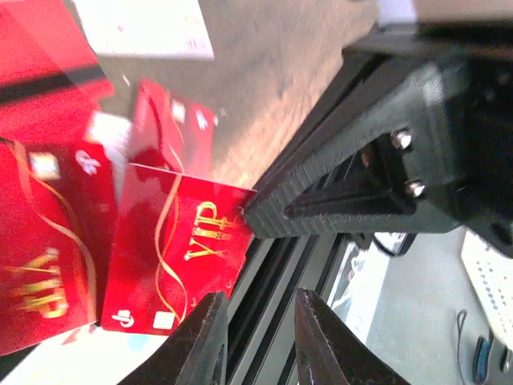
As the wrist camera sees it, which direction, left or right, brings the gripper toward contact with the white card at column 157, row 28?

left

Moving the white card at column 157, row 28 away from the photo's centre by pulling: which side is the puller on, left or right?

left

